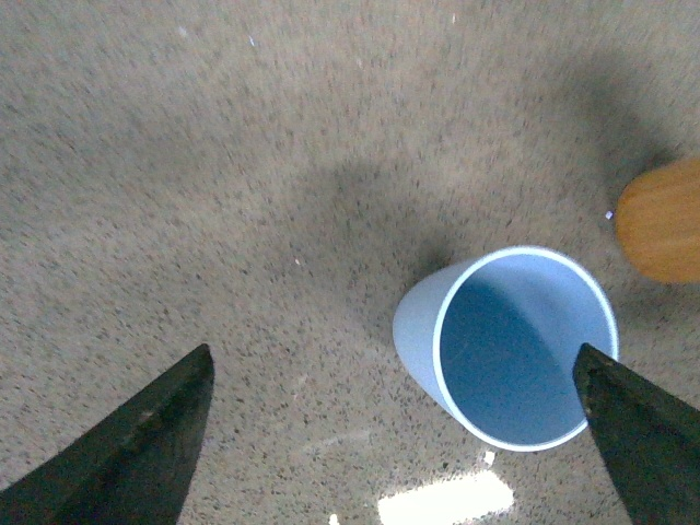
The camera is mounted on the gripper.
how far away is the spot at (x=678, y=16) from the camera in this shot
[1] 88.7 cm [2] 31.7 cm [3] 19.0 cm [4] 53.0 cm
-> [2]
Camera distance of the spot at (x=467, y=267)?
[1] 15.0 cm [2] 6.9 cm
-> [1]
Estimate the true distance between the spot at (x=395, y=181) and the spot at (x=19, y=18).
[1] 12.8 cm [2] 23.3 cm [3] 42.6 cm [4] 7.0 cm
-> [2]
The spot at (x=156, y=141) is less than 10 cm from camera, true?
[1] No [2] Yes
-> [1]
What distance is the spot at (x=19, y=18) from the camera at?
[1] 7.4 cm [2] 44.7 cm [3] 13.5 cm [4] 24.5 cm
-> [4]
How far back from the lens is the spot at (x=224, y=357)?
[1] 37.0 cm [2] 24.0 cm
-> [2]
How far would I have to move to get from the spot at (x=224, y=357) to the spot at (x=156, y=141) in a straight line?
[1] 6.9 cm [2] 24.3 cm [3] 45.7 cm [4] 12.9 cm
-> [4]
What distance separates the spot at (x=395, y=181) from the camera?
[1] 26.9 cm [2] 248.5 cm [3] 118.5 cm [4] 56.5 cm
-> [1]
